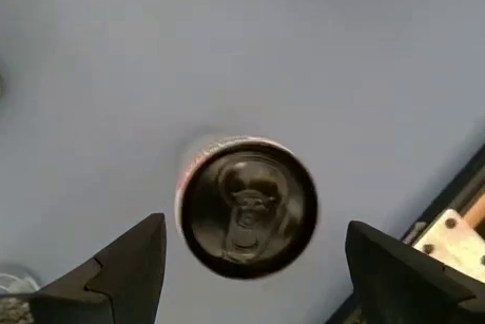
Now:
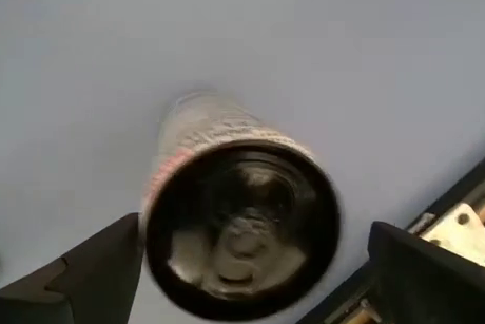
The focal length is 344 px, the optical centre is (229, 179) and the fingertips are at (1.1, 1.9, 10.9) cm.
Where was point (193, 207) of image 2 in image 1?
[212, 194]
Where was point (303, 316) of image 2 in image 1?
out of view
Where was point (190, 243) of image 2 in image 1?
[209, 225]
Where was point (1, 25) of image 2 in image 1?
[53, 94]
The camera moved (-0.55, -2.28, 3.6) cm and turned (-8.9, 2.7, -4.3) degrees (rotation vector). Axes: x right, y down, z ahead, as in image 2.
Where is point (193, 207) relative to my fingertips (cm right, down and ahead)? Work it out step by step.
Same point in image 1: (212, 194)
Lens distortion: small
With the camera's turn undone = (212, 194) rotated by (8.9, -2.7, 4.3) degrees = (196, 138)
Parallax in y = 138 - 207 = -69 px
Pixels from centre = 138 - 179 = -41 px
Depth = (focal length · move down - pixels from centre · move ahead) / parallax = (344 · (-2.28) - (-41) · 3.6) / (-69) = (-784.32 - (-147.6)) / (-69) = -636.72 / (-69) = 9.2 cm
Right of the camera = (x - centre x) · depth / focal length = (193 - 229) · 9.2 / 344 = -1.0 cm
Down from the camera = (y - centre y) · depth / focal length = (207 - 179) · 9.2 / 344 = 0.7 cm
From the fingertips = (right, down, depth) - fingertips = (-1.0, 0.7, 9.2) - (1.1, 1.9, 10.9) = (-2.1, -1.2, -1.7) cm
Would closing now pinch that exact spot? maybe
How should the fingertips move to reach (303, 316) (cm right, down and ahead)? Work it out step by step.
Same point in image 1: out of view, so can't triangulate
Depth by eye ≈ 27.1 cm
Right of the camera = (x - centre x) · depth / focal length = (303 - 229) · 27.1 / 344 = 5.8 cm
Down from the camera = (y - centre y) · depth / focal length = (316 - 179) · 27.1 / 344 = 10.8 cm
From the fingertips = (right, down, depth) - fingertips = (5.8, 10.8, 27.1) - (1.1, 1.9, 10.9) = (4.7, 8.9, 16.2) cm
Would closing now pinch that exact spot? no
